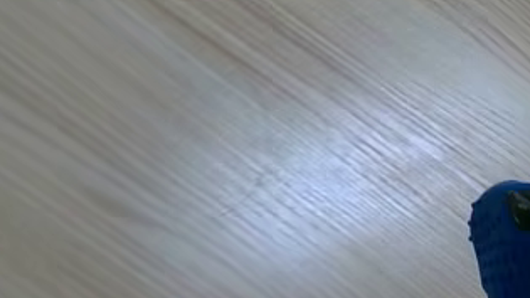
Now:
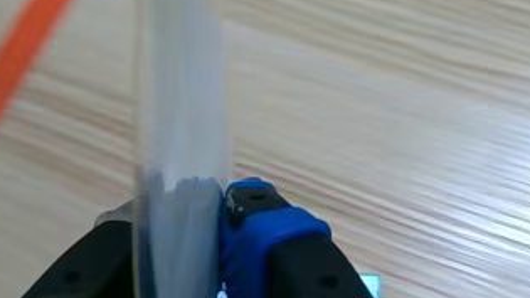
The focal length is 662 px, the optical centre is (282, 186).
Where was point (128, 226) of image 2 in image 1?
on the gripper
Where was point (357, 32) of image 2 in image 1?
out of view
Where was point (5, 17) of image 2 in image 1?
out of view
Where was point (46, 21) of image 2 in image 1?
out of view
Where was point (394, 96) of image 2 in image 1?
out of view
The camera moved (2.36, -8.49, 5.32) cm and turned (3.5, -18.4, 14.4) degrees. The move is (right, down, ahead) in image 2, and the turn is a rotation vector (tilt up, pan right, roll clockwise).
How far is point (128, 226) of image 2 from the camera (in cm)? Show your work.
In image 1: it moves with the camera, so can't triangulate
Depth ≈ 10.8 cm
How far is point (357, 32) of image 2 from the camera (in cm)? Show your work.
In image 1: out of view, so can't triangulate
Depth ≈ 26.9 cm
